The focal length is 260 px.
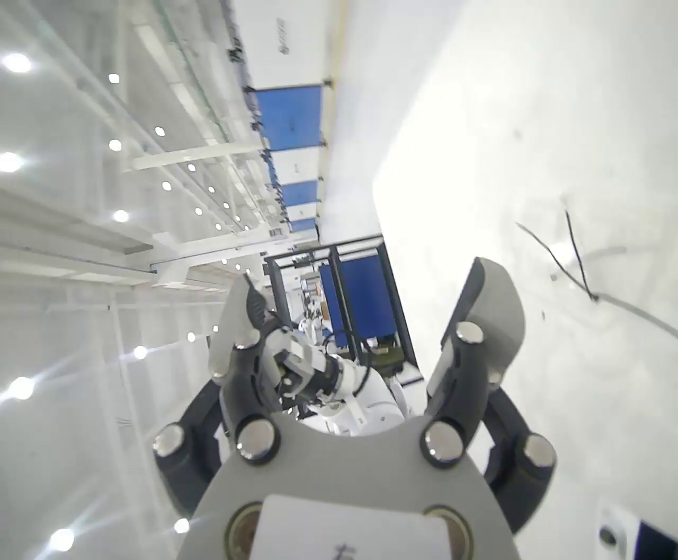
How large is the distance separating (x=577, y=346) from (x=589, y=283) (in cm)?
7.1

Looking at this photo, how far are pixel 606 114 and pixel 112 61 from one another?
18.737 ft

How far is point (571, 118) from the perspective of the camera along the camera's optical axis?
8.32 inches

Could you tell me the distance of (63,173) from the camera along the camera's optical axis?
292.4 cm

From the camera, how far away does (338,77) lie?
3.076 metres

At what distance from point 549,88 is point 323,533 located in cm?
34.7

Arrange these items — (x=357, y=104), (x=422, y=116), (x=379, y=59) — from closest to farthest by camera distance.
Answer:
1. (x=422, y=116)
2. (x=379, y=59)
3. (x=357, y=104)

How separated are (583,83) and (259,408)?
325 millimetres

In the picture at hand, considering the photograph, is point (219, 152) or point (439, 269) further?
point (219, 152)

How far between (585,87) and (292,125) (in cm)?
424.6

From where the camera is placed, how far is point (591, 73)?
0.606 ft

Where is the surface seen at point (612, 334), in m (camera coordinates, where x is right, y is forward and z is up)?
(0.249, 0.215, -0.056)

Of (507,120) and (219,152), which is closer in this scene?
(507,120)

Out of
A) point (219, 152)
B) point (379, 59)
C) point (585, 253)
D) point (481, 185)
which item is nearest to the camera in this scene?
point (585, 253)

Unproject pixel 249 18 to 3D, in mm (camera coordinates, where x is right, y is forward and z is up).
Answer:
(-895, 2391, 2559)

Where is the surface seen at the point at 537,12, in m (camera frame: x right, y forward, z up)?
(0.184, 0.207, 0.240)

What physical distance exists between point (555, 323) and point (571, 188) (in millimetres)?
145

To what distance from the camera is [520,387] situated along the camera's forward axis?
344mm

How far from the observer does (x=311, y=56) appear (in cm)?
303.7

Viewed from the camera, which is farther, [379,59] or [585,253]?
[379,59]

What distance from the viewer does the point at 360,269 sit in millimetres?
1796

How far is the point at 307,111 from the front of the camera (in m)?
3.700

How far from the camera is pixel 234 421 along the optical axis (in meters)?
0.065
